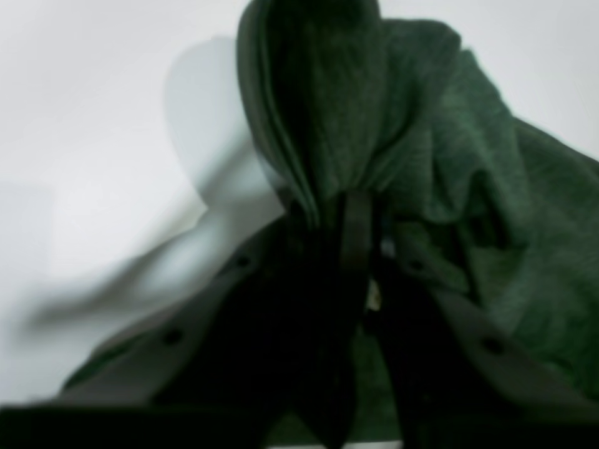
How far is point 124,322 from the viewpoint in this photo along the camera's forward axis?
0.125m

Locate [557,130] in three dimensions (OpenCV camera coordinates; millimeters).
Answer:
(139, -51, 168)

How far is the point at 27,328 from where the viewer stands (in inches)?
4.62

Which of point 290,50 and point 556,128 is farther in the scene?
point 556,128

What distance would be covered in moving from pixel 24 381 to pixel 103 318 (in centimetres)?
3.0

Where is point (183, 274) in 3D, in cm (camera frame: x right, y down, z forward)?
(-4.1, 1.8, 12.8)

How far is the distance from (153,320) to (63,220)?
0.043m

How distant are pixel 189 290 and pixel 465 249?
114 mm

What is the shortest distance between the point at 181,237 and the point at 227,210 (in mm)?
19

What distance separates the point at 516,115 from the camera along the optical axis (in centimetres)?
15.6

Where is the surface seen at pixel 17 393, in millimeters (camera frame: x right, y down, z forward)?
(-91, 55, 119)

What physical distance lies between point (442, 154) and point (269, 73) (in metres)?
0.075

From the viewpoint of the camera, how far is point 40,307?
11.7 cm

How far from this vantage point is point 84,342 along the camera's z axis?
0.122m

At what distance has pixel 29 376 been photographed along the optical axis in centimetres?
11.9

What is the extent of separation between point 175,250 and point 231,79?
0.205 feet

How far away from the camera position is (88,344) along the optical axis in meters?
0.123

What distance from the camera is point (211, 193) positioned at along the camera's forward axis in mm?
126

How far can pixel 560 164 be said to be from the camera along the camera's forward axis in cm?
15.2
